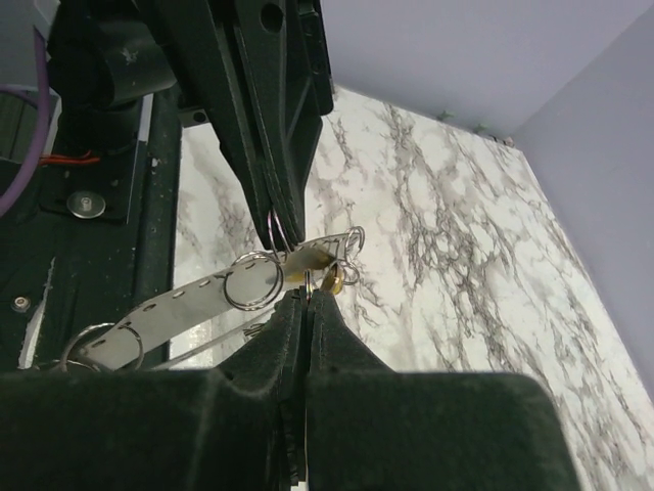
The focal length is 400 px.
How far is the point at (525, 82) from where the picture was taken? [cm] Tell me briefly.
Looking through the camera, the point at (525, 82) is about 79.3 centimeters away.
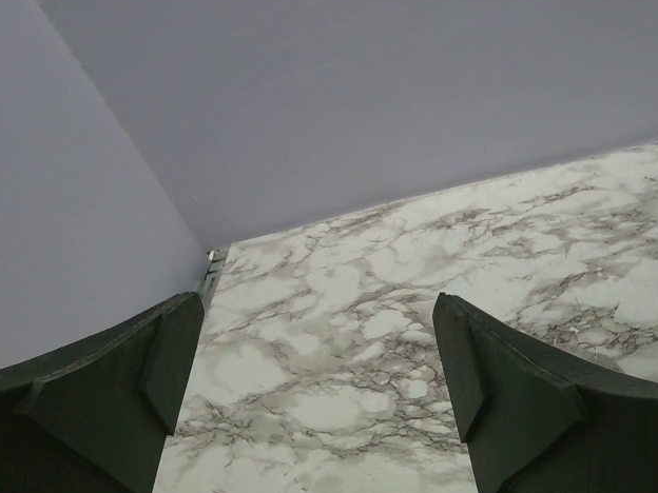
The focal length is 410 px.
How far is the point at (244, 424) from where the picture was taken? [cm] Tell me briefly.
Looking through the camera, the point at (244, 424) is about 45.5 centimeters away.
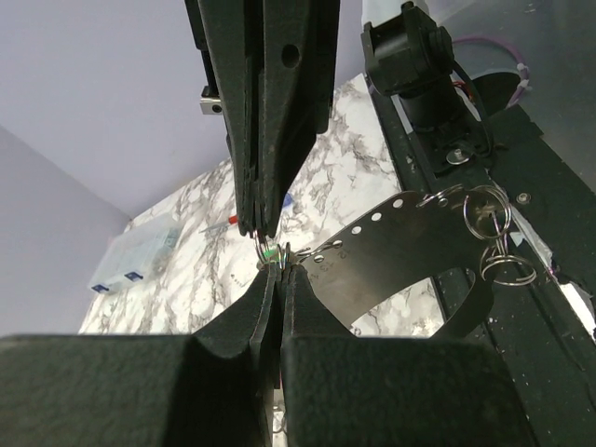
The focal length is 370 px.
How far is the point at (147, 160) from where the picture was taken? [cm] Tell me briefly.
Looking through the camera, the point at (147, 160) is about 87.6 centimeters away.
